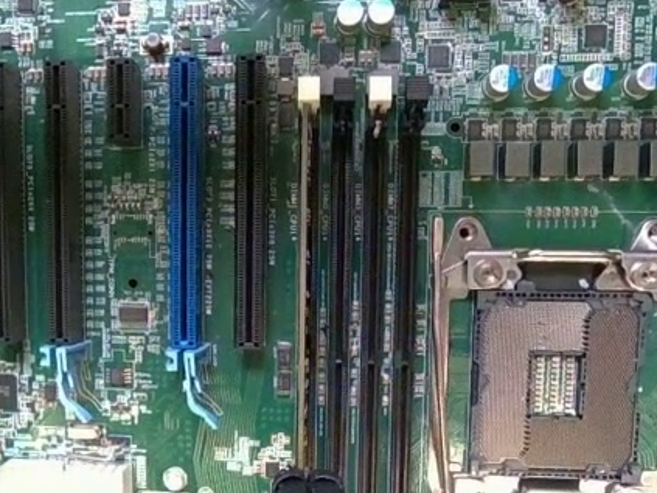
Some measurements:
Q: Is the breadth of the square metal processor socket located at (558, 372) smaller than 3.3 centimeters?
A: no
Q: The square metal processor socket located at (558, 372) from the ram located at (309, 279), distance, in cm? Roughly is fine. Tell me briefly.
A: It comes to 8 centimeters.
